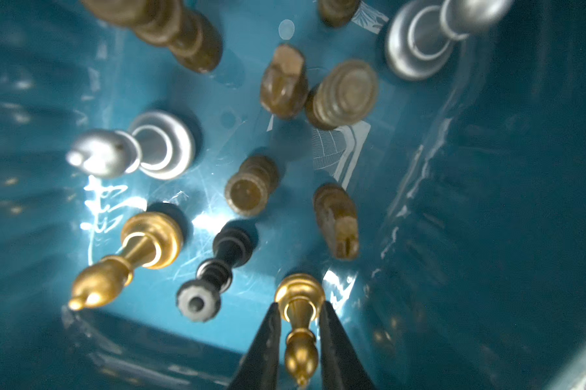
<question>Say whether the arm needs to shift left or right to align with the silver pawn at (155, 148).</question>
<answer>left</answer>
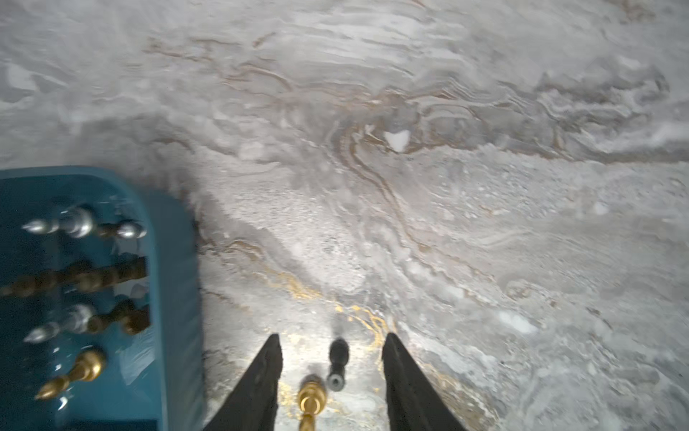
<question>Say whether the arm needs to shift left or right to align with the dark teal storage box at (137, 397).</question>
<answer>left</answer>
